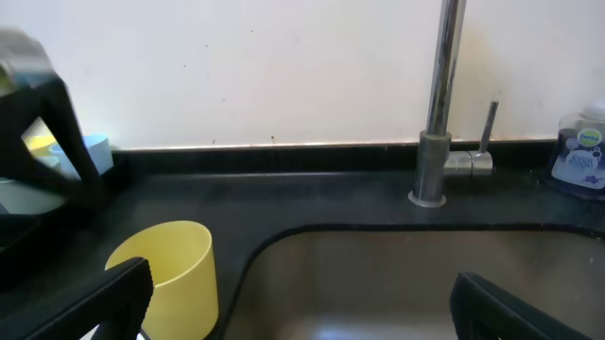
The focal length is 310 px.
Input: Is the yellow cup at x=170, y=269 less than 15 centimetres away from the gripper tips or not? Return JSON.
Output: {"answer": false}
